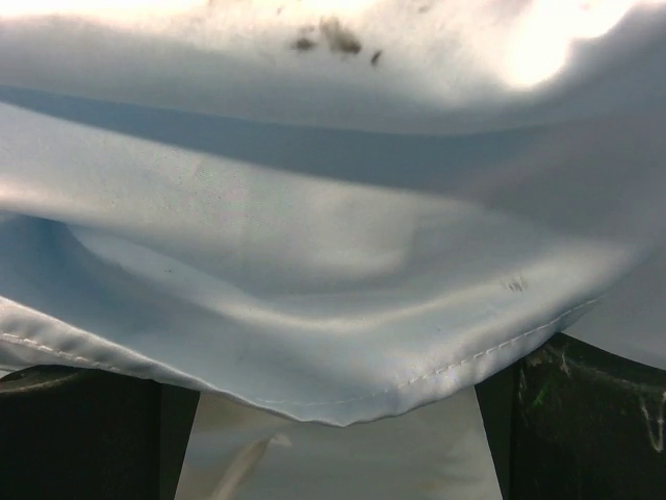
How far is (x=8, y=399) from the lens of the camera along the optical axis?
5.8 centimetres

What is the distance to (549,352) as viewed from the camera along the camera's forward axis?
88mm

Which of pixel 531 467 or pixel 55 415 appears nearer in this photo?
pixel 55 415

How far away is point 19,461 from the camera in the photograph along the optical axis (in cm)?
6.2

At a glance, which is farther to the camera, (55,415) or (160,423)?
(160,423)

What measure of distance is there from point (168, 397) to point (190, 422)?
2.2 centimetres

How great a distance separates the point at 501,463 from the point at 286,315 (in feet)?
0.26

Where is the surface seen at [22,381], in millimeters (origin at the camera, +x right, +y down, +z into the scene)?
(-54, 22, 69)

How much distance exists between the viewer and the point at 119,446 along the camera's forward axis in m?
0.09

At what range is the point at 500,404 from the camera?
0.11 m

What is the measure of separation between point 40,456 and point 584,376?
0.313 feet

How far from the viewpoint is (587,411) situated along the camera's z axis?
74 mm

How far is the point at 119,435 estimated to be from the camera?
86 mm

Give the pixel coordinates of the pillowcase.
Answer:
(333,241)

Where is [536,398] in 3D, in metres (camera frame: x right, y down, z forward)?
(0.045, 0.033, 0.092)

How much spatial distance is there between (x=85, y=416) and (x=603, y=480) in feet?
0.31

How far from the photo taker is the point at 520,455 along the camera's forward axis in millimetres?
101
